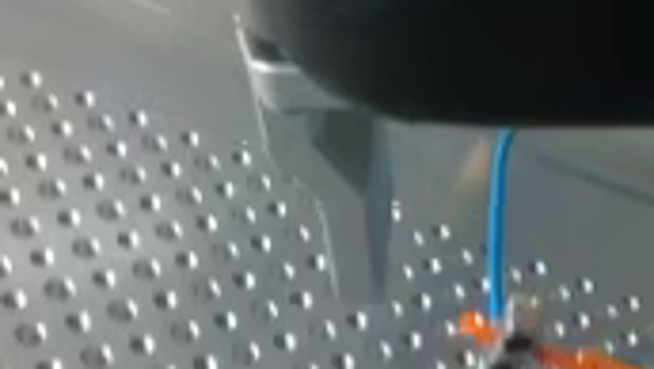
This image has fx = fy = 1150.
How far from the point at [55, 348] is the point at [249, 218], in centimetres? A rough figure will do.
Around 9 cm

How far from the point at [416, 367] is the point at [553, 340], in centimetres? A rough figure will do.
Around 6 cm

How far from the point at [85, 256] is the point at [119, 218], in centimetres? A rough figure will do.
Around 2 cm

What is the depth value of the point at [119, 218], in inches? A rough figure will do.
Around 16 in

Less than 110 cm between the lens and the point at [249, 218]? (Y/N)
Y

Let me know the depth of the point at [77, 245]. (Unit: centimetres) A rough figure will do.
Around 39 cm

